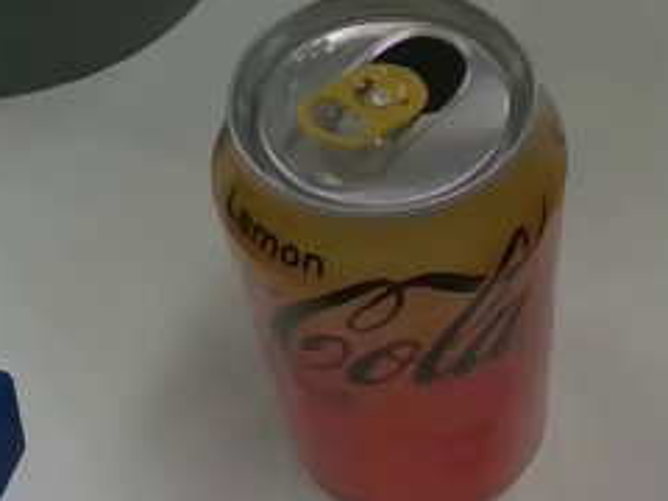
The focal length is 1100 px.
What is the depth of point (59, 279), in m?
0.318
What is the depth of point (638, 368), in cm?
29.4
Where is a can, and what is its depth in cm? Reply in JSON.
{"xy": [396, 293], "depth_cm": 18.4}
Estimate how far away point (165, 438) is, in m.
0.284
